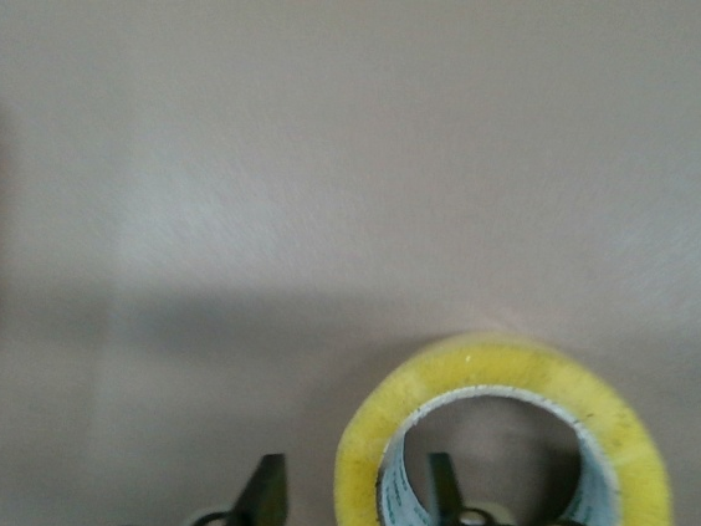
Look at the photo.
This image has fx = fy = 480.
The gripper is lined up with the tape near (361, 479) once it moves 1mm to the right and 6mm down.
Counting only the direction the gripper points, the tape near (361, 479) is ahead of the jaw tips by 10mm.
